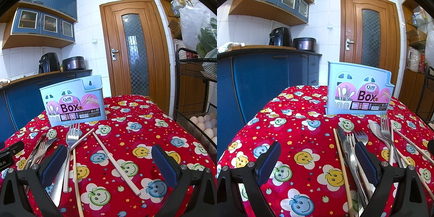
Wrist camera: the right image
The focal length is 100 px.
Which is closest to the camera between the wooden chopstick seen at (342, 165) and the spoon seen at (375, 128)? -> wooden chopstick
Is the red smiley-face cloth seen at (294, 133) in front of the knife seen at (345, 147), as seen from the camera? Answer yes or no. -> no
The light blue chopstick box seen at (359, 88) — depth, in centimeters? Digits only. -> 23.3
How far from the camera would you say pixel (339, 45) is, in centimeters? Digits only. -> 123.9
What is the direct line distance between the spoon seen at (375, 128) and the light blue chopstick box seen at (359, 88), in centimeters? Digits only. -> 10.0
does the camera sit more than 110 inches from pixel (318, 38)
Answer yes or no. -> no
